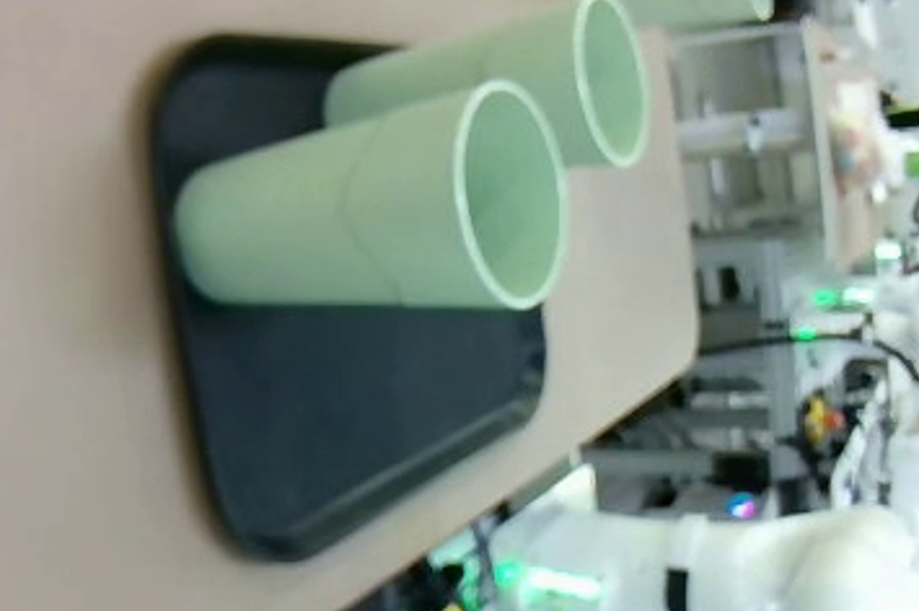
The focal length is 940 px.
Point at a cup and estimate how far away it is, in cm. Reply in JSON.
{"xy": [425, 205], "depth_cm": 32.6}
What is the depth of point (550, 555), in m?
0.959
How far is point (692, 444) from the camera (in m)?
2.518
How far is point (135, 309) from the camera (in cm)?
39.8
